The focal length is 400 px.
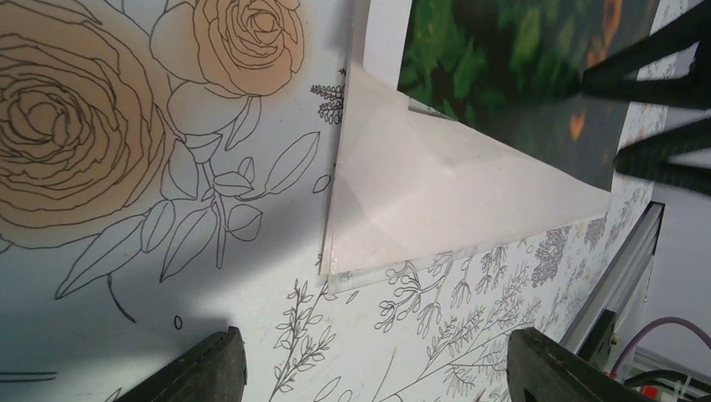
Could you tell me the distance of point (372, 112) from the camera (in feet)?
0.373

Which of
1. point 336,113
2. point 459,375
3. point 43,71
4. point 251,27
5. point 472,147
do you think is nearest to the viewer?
point 43,71

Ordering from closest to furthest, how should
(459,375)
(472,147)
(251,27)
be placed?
(251,27), (472,147), (459,375)

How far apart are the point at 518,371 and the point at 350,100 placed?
78 mm

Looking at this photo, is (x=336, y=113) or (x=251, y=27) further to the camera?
(x=336, y=113)

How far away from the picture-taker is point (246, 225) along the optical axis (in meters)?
0.094

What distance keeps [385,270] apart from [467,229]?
52 millimetres

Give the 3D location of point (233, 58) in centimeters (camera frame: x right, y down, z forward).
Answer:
(-2.5, -3.0, 8.3)

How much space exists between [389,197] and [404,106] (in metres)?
0.029

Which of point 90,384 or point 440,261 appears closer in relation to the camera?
point 90,384

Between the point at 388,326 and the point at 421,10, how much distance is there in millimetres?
105

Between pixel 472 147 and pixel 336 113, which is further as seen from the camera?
pixel 472 147

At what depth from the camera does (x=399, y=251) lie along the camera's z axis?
0.138 meters

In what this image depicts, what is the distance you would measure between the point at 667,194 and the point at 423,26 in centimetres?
55.7

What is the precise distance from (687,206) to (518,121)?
48.5 cm

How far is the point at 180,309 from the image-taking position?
87 mm

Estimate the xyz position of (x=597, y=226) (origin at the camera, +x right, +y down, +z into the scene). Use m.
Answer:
(0.199, 0.021, 0.317)

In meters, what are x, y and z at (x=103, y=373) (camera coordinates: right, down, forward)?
(-0.050, 0.034, 0.079)

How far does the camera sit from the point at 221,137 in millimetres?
85

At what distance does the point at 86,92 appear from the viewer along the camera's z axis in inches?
2.65

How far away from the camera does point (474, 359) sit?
0.204m

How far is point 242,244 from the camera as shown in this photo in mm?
94

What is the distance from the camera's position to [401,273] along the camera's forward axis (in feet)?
0.465
